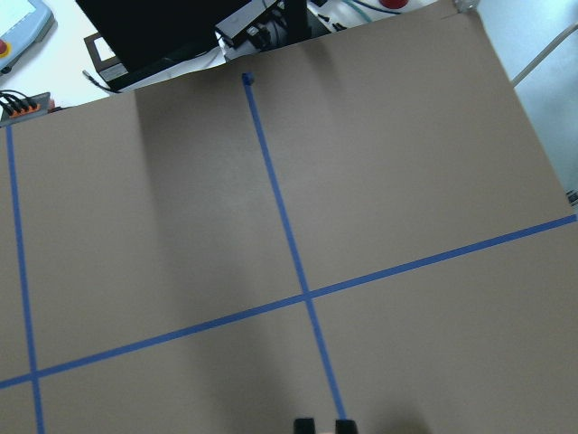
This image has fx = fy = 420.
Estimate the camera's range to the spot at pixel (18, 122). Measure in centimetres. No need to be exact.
69 centimetres
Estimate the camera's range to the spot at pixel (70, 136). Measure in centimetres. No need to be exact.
67 centimetres
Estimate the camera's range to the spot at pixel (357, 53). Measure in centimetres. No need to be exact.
67 centimetres
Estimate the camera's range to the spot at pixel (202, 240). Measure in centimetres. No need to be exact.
62 centimetres
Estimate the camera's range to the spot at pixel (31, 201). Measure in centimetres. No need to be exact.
65 centimetres
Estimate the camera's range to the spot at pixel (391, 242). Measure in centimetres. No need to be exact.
60 centimetres
